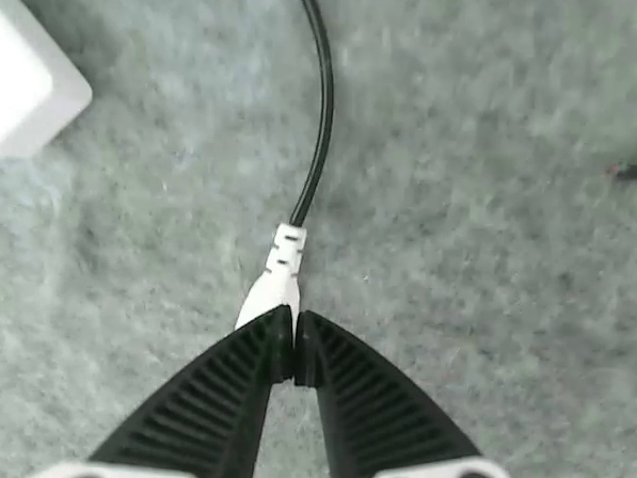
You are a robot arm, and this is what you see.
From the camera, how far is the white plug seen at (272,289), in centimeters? 14.6
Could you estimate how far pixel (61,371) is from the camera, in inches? 6.3
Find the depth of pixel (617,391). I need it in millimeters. 153
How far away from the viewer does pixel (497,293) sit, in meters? 0.148
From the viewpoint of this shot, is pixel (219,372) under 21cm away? Yes.
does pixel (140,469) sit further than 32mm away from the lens Yes.
